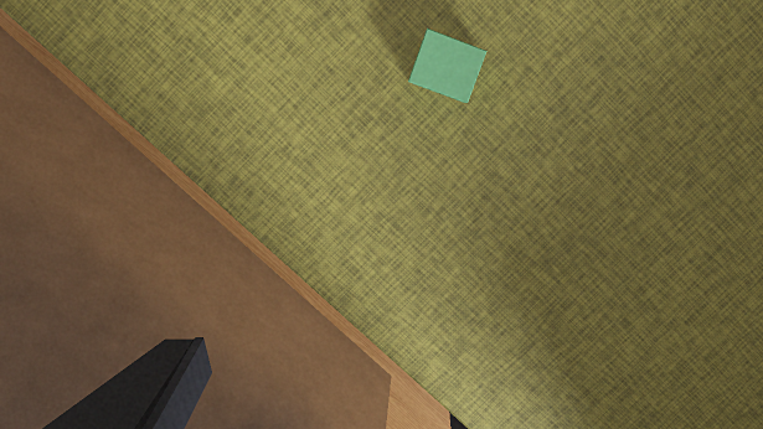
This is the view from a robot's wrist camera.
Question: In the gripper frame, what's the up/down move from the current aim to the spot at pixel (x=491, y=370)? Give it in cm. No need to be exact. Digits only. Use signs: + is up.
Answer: -23

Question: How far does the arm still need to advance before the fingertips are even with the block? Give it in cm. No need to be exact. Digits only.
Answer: 25

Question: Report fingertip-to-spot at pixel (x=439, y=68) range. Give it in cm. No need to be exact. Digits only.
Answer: 25

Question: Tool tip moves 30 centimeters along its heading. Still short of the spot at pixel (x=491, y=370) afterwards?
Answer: No

